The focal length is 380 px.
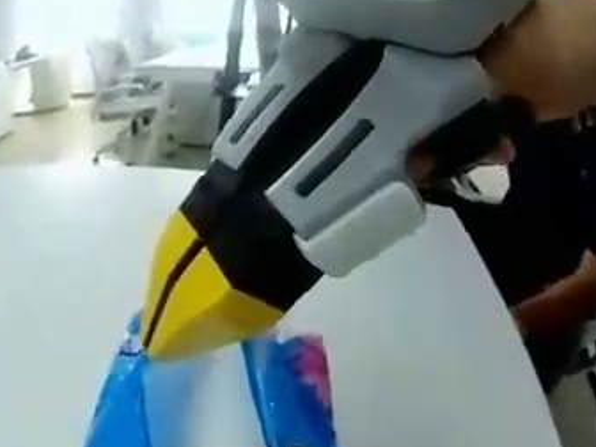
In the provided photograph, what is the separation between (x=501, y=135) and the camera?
0.294 ft

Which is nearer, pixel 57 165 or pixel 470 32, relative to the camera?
pixel 470 32

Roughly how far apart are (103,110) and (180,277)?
2612 millimetres

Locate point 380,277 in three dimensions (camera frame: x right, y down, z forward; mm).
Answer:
(84, 54, 374)

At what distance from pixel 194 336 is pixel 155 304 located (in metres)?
0.02

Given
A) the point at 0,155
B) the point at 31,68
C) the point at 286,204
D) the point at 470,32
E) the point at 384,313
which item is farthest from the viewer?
the point at 31,68

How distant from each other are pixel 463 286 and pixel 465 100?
34.8 centimetres

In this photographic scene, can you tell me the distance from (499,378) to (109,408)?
302mm

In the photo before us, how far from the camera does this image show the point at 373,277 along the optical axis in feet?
1.22

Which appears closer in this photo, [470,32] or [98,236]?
[470,32]

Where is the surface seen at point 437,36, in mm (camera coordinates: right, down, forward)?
(32, -45, 76)

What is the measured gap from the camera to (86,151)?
2.56 m

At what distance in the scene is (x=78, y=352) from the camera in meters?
0.24

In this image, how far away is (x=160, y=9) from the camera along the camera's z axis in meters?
3.77

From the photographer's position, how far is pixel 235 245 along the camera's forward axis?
10.2 centimetres

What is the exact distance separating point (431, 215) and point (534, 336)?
0.26 m

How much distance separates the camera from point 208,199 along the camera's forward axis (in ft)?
0.38

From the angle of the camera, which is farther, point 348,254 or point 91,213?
point 91,213

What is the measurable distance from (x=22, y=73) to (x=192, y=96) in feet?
9.67

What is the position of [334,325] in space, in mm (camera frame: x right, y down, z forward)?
(31, 85, 307)

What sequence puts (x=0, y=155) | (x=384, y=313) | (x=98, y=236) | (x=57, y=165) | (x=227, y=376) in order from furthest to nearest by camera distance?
(x=0, y=155) > (x=57, y=165) > (x=98, y=236) > (x=384, y=313) > (x=227, y=376)

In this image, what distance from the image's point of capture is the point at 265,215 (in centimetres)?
10.1

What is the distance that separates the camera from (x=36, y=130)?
3090 mm
